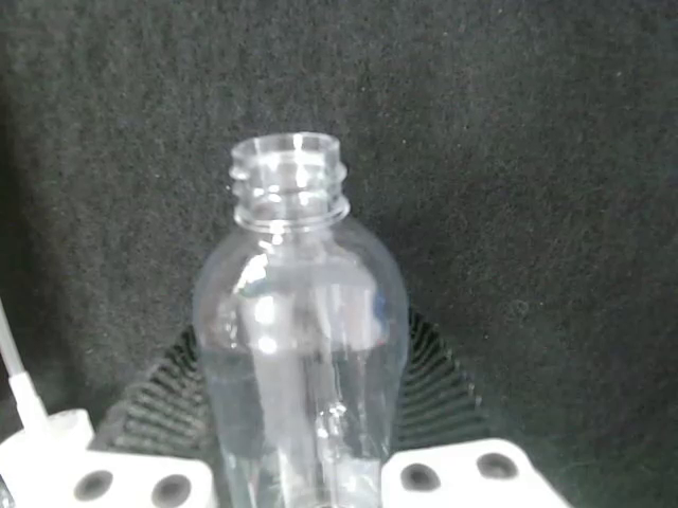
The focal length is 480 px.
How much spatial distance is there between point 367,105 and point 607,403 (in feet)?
0.363

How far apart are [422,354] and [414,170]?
0.050 m

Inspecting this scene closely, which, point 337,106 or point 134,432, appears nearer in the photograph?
point 134,432

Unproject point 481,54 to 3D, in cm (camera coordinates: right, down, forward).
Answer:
(3.8, -5.0, 12.5)

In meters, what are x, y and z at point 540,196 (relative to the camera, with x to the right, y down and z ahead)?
(0.056, -0.014, 0.132)

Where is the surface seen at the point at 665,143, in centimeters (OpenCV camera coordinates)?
(8.9, -2.8, 12.9)

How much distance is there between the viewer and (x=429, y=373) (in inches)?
3.96

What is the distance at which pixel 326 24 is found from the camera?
12.4cm

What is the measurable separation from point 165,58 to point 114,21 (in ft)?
0.050

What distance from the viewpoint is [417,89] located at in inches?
4.99

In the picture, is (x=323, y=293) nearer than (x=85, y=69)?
Yes

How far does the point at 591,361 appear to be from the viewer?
0.139 metres

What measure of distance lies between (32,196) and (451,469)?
12.3 cm

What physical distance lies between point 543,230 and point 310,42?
3.17 inches

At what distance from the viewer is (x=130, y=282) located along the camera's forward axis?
0.134m

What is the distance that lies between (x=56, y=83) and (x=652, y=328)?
0.176 metres

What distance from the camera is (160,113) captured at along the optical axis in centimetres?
12.7

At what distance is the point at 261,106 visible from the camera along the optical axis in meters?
0.127

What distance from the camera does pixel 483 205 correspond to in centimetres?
13.2

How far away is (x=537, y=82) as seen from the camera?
127mm
